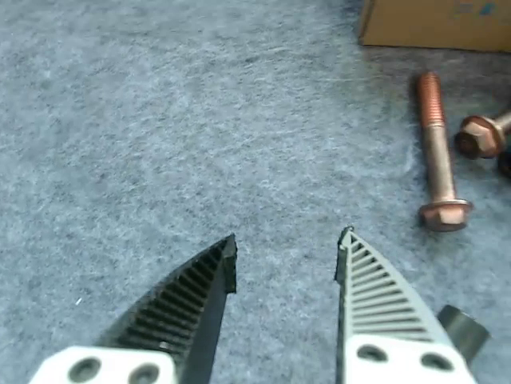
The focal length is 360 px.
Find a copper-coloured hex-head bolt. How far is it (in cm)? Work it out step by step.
Position in the image: (480, 138)
Endpoints: (481, 116), (485, 158)
Apparent size = √((485 − 481)² + (158 − 116)²) = 42 px
Real size ≈ 1.8 cm
Depth = focal length × real size / apparent size = 360 × 1.8 / 42 = 15.4 cm
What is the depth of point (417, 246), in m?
0.15
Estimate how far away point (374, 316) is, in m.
0.09
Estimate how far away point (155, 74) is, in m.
0.18
